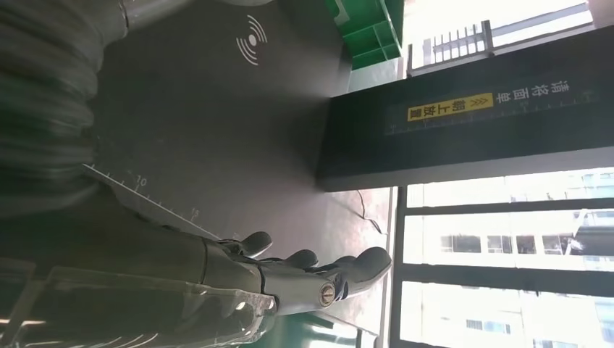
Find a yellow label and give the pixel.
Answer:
(450, 106)

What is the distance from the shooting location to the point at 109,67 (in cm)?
19.7

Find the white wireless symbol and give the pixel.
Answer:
[250,40]

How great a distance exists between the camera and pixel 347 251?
51.6 cm

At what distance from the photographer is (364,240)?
0.587 m
